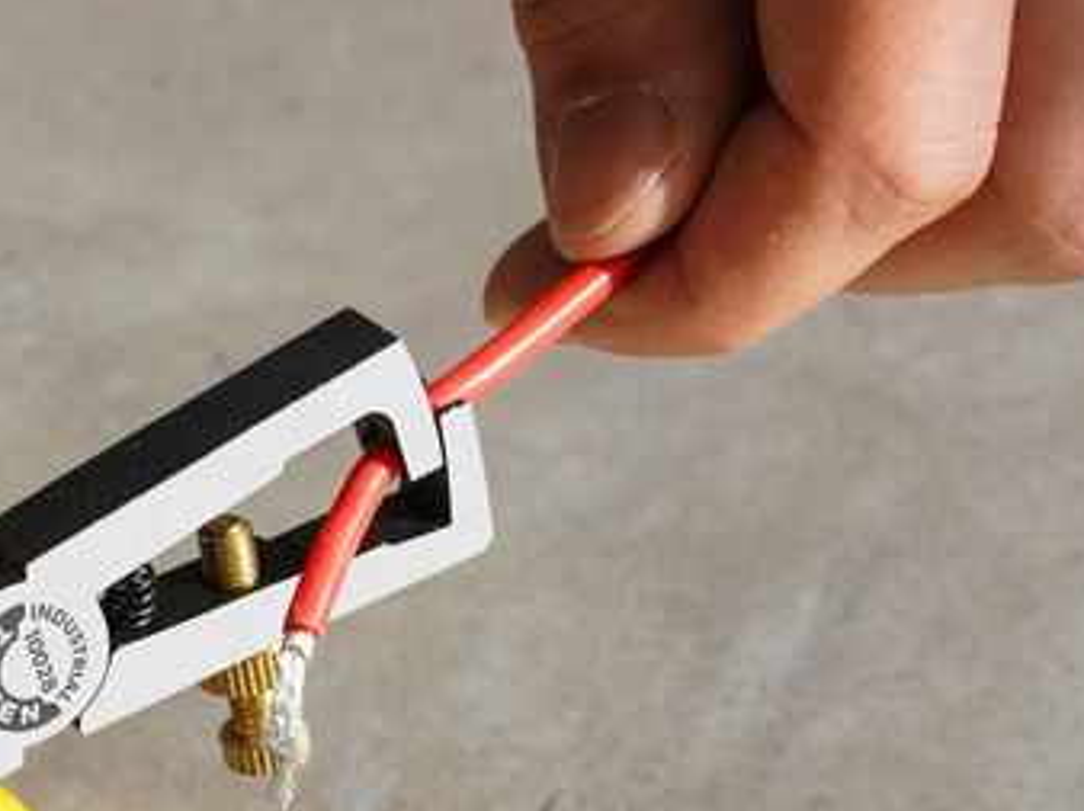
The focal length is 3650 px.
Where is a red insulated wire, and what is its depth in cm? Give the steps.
Position in the image: (440, 399)
Edges: (287, 626), (626, 251)
Span in pixels = sqrt((626 - 287)^2 + (626 - 251)^2) = 506 px
Real span ≈ 6.2 cm
Distance = focal length * real span / span in pixels = 3650 * 6.2 / 506 = 44.7 cm
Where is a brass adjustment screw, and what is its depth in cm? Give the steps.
Position in the image: (245, 674)
Edges: (226, 517), (254, 774)
Span in pixels = sqrt((254 - 226)^2 + (774 - 517)^2) = 259 px
Real span ≈ 3.1 cm
Distance = focal length * real span / span in pixels = 3650 * 3.1 / 259 = 43.7 cm
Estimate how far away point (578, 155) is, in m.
0.450
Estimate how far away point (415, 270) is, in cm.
64.8
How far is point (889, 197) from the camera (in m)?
0.437
